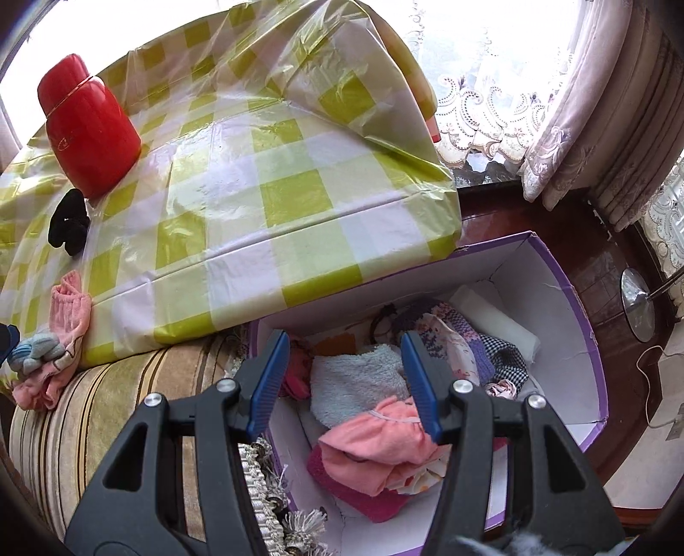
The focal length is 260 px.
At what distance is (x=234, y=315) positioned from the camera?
6.74 inches

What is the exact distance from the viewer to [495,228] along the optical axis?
3.097ft

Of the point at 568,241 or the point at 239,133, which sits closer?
the point at 239,133

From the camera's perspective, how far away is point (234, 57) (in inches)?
12.02

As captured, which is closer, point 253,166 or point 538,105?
point 253,166

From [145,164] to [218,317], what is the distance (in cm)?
27.5

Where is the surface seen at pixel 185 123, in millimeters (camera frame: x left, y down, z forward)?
(251, -226, 311)

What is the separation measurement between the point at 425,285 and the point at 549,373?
20.2cm

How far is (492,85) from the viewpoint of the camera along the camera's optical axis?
616 millimetres

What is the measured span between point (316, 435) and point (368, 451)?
0.100 m

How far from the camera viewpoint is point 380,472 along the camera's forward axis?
5.79 inches

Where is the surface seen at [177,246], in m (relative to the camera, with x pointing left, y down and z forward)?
(0.148, -0.019, 0.198)

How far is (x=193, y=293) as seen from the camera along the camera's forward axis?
17.7 cm

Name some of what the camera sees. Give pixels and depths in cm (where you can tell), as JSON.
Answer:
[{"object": "pale blue towel", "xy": [355, 380], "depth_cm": 19.6}, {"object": "pink cloth", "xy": [376, 440], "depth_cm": 15.1}, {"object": "striped sofa", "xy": [107, 394]}]

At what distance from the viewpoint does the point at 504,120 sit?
74.1cm

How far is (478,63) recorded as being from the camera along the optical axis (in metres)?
0.537

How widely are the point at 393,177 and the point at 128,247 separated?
27.1 cm

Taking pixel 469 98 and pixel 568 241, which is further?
pixel 568 241
